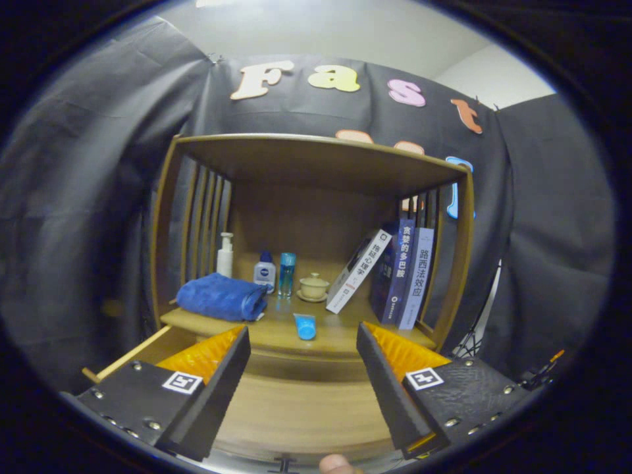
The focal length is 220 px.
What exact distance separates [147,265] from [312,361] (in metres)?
0.671

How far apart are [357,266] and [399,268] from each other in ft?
0.315

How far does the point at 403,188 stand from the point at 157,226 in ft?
1.817

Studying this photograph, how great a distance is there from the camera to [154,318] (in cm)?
59.4

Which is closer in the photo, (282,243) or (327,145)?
(327,145)

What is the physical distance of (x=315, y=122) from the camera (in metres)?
0.728

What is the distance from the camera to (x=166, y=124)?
1.839 feet

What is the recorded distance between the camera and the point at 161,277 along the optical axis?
305 millimetres

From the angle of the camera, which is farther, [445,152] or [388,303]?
[445,152]

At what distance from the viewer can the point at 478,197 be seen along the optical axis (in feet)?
2.417

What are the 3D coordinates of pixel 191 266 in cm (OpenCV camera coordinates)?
(-27.4, 7.4, 41.8)

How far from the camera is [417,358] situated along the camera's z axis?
8.6 centimetres

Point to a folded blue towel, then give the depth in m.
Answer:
(221,297), 0.360 m

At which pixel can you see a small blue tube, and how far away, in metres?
(305,326), 0.337 metres

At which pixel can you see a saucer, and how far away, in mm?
(303, 297), 550 mm

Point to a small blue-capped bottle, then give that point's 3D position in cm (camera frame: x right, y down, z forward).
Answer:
(264,272), at (-13.9, 11.0, 56.9)

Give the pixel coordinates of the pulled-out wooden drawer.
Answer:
(300, 415)

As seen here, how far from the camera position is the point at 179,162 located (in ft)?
1.067

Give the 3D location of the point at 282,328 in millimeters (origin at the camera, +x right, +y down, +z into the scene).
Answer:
(-64, 202, 379)

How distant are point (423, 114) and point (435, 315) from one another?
102.3 centimetres

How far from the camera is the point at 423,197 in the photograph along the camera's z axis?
52.0 centimetres

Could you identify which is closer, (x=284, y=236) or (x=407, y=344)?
(x=407, y=344)

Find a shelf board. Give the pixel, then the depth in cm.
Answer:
(320, 161), 40.6 cm
